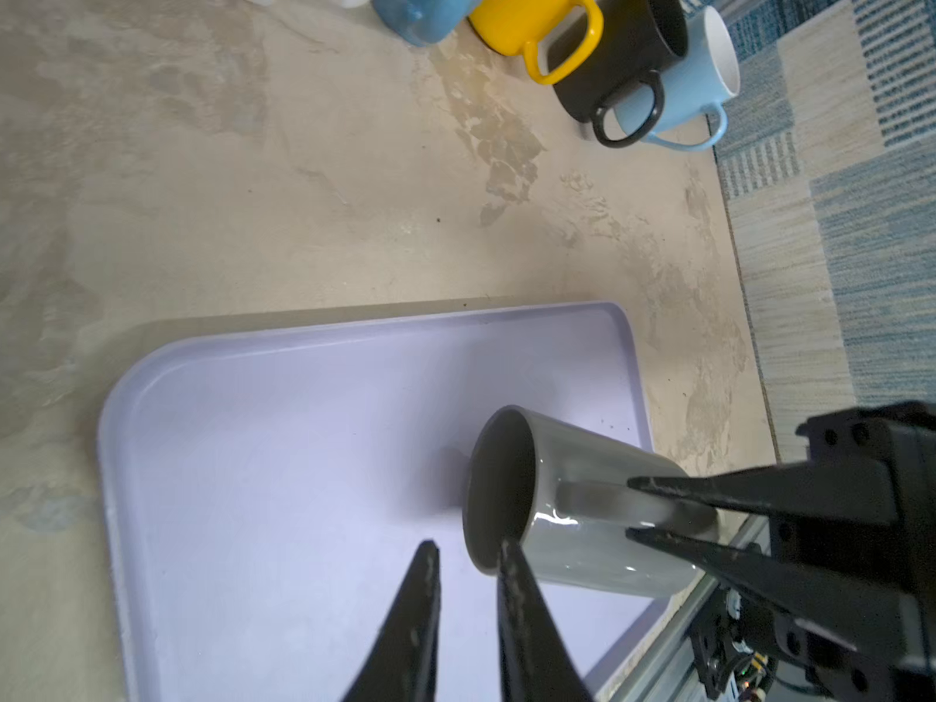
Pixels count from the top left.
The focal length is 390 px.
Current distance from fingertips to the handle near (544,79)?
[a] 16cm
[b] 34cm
b
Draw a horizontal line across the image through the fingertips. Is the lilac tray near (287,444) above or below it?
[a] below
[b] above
b
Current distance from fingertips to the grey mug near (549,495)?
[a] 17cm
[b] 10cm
b
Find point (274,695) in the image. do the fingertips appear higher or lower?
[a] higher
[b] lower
a
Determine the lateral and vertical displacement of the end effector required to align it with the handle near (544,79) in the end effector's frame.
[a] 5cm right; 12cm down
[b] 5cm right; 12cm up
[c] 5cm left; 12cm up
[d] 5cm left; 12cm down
b
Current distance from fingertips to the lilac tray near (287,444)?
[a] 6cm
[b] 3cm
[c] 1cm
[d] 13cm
d
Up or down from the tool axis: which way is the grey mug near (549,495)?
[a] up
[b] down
b
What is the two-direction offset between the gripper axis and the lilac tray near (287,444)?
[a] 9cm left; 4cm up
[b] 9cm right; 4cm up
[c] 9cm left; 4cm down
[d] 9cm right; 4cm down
c
